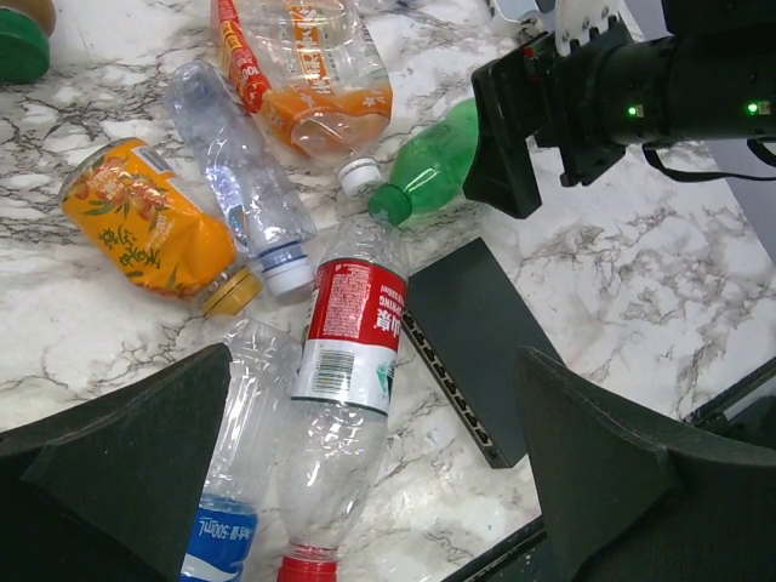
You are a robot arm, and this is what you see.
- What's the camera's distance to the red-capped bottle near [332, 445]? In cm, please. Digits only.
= 26.7
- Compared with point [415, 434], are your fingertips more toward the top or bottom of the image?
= top
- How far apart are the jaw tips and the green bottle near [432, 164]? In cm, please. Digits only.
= 25.6
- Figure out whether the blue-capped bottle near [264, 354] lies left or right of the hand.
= left
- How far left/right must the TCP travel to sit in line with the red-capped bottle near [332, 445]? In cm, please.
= left 2.7
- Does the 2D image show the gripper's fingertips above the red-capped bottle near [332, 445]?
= yes
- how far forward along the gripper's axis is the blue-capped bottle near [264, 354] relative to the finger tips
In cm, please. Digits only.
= 7.8
